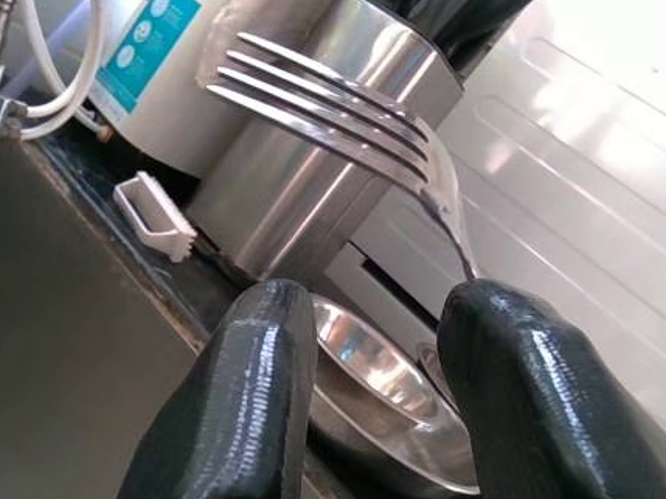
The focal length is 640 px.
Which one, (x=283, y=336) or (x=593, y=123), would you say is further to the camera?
(x=593, y=123)

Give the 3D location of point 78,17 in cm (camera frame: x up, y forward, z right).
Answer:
(19.3, 51.6, -21.2)

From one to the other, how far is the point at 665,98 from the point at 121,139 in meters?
0.555

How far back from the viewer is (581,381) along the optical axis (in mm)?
65

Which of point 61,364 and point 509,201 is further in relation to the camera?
point 509,201

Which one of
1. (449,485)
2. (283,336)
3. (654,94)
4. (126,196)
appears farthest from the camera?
(654,94)

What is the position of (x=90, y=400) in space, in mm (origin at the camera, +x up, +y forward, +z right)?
(-97, 395, -156)

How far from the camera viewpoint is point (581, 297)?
2.186ft

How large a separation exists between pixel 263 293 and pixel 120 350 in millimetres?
333

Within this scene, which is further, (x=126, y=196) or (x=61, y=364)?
(x=126, y=196)

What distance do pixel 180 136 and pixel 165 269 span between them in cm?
14.4

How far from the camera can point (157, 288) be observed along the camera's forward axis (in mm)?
394

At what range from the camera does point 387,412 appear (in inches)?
14.37

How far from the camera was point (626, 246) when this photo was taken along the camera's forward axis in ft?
2.151

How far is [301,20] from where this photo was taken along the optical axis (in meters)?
0.510

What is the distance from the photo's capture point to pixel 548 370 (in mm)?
68

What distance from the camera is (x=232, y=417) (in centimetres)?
6.2

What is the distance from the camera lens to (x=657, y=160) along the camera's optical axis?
65.4 centimetres

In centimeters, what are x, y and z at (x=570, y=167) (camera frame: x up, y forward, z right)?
(9.2, 68.9, 26.6)

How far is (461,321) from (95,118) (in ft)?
1.652

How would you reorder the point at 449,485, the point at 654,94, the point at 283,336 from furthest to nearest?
1. the point at 654,94
2. the point at 449,485
3. the point at 283,336

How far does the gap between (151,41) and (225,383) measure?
0.497 meters

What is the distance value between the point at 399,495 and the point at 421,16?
348 mm
